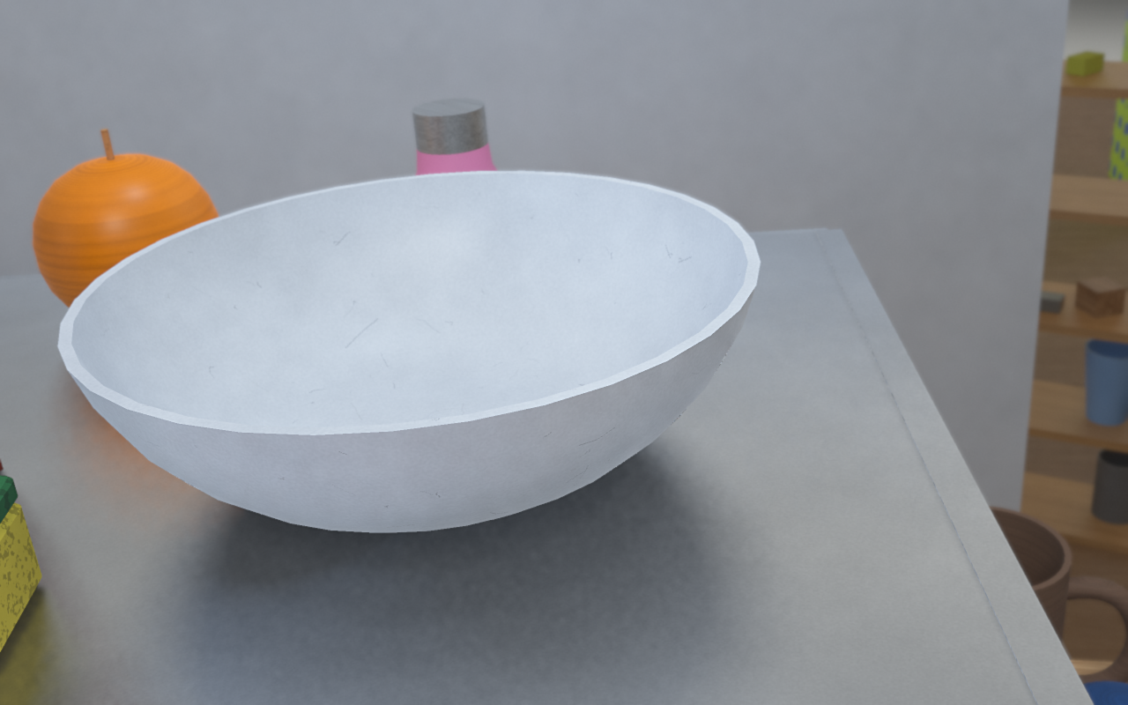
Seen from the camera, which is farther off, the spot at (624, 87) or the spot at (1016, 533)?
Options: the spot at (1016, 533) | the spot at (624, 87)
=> the spot at (624, 87)
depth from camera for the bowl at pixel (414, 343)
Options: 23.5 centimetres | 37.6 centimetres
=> 37.6 centimetres
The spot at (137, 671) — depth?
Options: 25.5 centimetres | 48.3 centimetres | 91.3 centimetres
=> 25.5 centimetres
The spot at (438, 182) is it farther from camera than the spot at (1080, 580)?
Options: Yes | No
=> No
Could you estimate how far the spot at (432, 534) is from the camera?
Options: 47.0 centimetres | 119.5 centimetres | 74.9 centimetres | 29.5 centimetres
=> 29.5 centimetres
